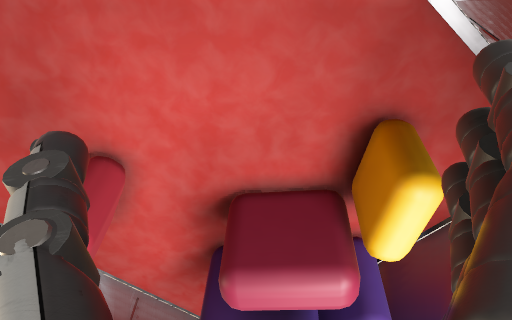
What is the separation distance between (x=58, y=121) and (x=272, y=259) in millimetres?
427

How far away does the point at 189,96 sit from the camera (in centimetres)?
59.4

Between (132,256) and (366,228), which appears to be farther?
(132,256)

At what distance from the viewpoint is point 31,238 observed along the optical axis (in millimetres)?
87

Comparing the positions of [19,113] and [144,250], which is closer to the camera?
[19,113]

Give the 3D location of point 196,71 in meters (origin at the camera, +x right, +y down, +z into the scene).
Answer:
(-0.090, -0.135, 0.567)

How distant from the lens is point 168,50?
0.549m

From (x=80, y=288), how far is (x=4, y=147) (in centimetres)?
73.1

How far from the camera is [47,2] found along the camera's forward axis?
20.32 inches

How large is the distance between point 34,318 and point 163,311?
38.39 inches

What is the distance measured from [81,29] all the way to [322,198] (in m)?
0.466

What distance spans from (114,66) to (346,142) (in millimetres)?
391

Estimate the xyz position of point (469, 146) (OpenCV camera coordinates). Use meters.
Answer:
(0.067, -0.004, 0.117)

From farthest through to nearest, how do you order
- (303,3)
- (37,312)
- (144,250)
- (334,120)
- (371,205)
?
(144,250), (334,120), (371,205), (303,3), (37,312)

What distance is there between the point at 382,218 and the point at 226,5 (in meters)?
0.363

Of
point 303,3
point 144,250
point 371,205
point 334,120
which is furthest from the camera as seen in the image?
point 144,250

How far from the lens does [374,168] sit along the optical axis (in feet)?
1.862

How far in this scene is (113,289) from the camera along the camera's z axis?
35.57 inches

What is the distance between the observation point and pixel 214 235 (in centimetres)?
79.2

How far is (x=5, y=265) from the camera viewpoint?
0.082 m

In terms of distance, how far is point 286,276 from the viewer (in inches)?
21.51

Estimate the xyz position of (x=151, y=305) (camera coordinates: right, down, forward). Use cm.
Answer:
(-26.4, 36.8, 94.4)

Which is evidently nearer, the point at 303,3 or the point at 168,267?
the point at 303,3
